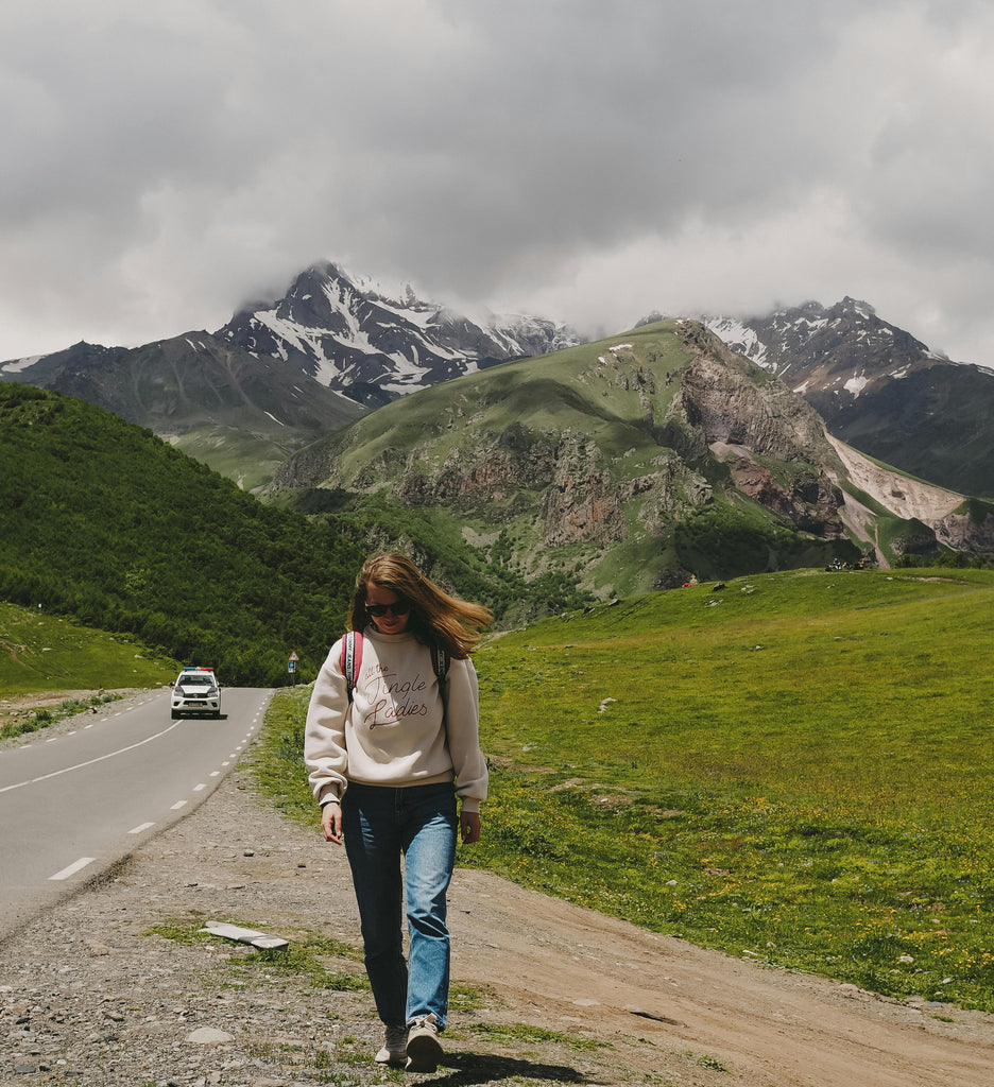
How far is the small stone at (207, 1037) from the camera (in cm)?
652.0
